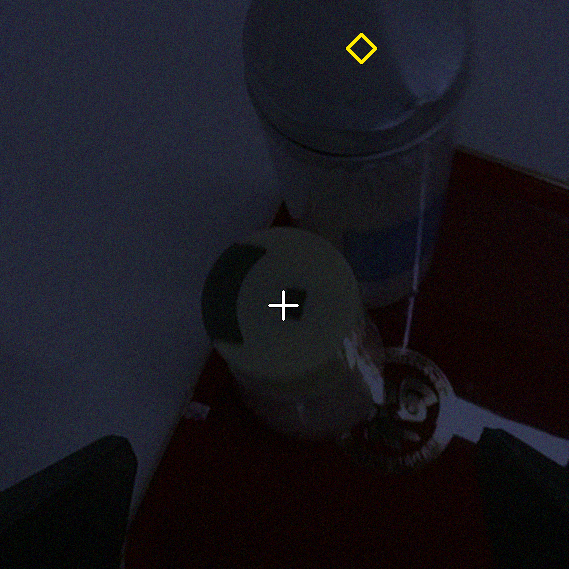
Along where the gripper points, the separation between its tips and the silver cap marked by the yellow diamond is 8.2 centimeters.
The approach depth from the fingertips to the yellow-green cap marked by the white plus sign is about 5.8 centimeters.
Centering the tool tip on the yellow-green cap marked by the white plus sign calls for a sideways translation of 0.7 centimeters to the left.
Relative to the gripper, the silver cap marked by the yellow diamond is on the right.
